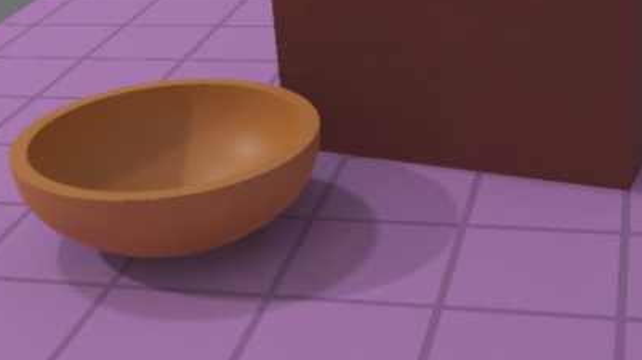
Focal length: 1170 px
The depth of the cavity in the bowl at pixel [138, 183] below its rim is 2.6cm.
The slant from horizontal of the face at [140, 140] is 55°.
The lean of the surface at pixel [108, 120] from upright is 12°.
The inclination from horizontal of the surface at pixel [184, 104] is 79°.
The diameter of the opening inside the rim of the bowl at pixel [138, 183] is 7.4cm.
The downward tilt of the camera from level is 25°.
